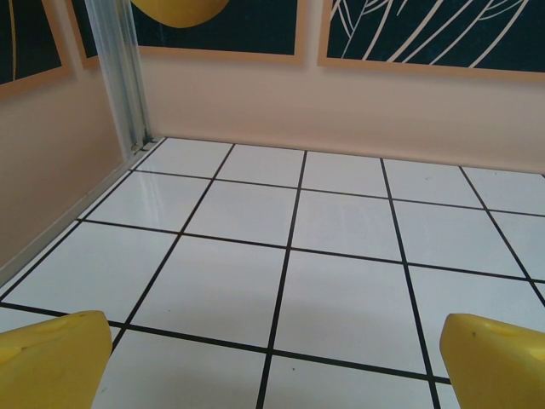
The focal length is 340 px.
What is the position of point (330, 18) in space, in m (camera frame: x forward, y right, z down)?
(0.405, 0.073, -0.228)

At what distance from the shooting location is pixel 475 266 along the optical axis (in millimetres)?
284

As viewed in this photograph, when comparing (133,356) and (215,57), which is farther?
(215,57)

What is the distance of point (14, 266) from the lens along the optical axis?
0.879ft

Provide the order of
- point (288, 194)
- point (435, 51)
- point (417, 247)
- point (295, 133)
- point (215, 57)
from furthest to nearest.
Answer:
point (295, 133)
point (215, 57)
point (435, 51)
point (288, 194)
point (417, 247)

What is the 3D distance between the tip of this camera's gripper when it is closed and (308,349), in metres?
0.138

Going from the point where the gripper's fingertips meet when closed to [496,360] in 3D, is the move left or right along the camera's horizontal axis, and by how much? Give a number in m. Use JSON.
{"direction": "right", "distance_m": 0.047}

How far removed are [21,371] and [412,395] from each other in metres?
0.200

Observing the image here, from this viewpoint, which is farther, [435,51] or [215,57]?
[215,57]

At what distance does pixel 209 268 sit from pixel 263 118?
27.7 cm

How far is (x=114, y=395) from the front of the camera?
0.624 ft

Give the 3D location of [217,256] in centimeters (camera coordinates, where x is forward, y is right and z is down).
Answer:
(28.7, -4.5, 4.2)

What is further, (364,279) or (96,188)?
(96,188)

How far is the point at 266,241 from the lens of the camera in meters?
0.304

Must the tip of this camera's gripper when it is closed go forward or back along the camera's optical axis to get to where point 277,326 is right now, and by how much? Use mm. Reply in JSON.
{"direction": "forward", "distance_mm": 137}

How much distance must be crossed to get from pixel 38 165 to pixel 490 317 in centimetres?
42.5

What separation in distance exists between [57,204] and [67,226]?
71 mm

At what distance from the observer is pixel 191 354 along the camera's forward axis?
0.697 feet

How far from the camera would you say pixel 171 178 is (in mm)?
392

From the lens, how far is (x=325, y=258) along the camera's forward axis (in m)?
0.287

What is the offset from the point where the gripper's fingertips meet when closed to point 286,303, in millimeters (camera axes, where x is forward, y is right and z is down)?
(153, 10, 37)

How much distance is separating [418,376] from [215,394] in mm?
123

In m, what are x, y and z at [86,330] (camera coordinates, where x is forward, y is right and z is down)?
(0.083, -0.046, 0.031)

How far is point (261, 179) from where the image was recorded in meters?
0.395

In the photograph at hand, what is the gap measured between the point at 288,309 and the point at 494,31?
393 mm

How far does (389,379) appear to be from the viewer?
20.2 cm

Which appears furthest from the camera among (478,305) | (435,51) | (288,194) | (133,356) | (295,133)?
(295,133)
